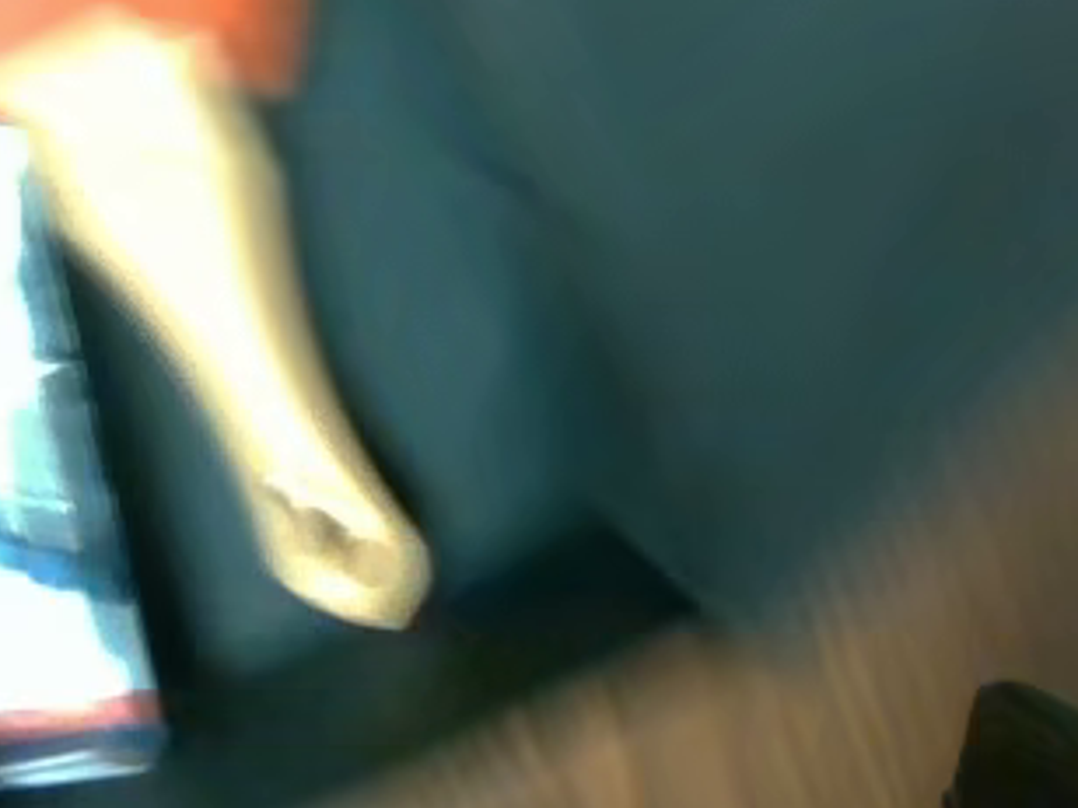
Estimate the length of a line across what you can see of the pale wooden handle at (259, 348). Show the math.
Physical span: about 14.1 cm
Opposite edges: (67, 28), (414, 606)
Span in pixels = sqrt((414 - 67)^2 + (606 - 28)^2) = 674 px
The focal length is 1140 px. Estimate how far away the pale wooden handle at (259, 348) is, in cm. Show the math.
Distance = focal length * physical span / span in pixels = 1140 * 14.1 / 674 = 23.8 cm
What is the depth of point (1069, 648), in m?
0.302
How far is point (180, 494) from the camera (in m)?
0.246
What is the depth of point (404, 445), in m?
0.255
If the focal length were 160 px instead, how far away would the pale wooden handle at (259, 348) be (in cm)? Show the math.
Distance = focal length * physical span / span in pixels = 160 * 14.1 / 674 = 3.3 cm
